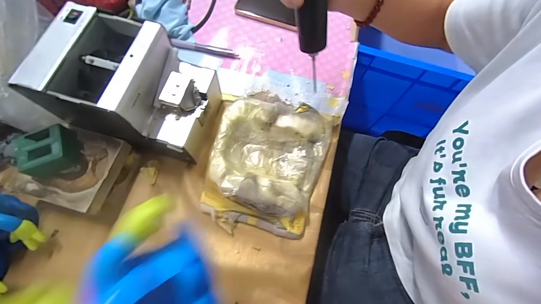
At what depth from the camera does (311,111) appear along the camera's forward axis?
414 mm

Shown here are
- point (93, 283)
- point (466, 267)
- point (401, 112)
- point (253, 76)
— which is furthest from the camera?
point (401, 112)

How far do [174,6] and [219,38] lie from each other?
10.3 centimetres

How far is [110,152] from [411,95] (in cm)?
63.5

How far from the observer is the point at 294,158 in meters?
0.38

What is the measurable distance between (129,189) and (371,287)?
403mm

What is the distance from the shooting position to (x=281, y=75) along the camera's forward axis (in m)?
0.45

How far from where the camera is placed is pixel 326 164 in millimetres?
405

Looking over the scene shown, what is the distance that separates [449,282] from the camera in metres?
0.23

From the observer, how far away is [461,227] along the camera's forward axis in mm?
224

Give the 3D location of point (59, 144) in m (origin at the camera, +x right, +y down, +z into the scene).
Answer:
(-0.255, -0.009, 0.303)

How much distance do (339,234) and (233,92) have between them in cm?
32.2

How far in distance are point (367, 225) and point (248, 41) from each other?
0.40 metres

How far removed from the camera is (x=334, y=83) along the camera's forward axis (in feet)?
1.48

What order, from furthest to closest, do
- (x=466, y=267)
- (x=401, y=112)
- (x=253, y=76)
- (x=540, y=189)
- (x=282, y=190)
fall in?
(x=401, y=112) → (x=253, y=76) → (x=282, y=190) → (x=466, y=267) → (x=540, y=189)

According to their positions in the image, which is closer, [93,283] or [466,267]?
[93,283]

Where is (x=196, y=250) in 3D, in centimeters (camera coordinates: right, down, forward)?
(-5.9, 7.8, 19.8)

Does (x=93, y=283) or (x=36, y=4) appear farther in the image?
(x=36, y=4)

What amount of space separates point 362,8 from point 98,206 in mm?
420

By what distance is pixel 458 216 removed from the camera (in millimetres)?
233

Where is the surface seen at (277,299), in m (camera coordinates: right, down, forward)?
(0.009, 0.198, 0.337)

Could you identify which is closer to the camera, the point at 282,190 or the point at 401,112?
the point at 282,190

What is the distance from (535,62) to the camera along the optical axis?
0.645ft
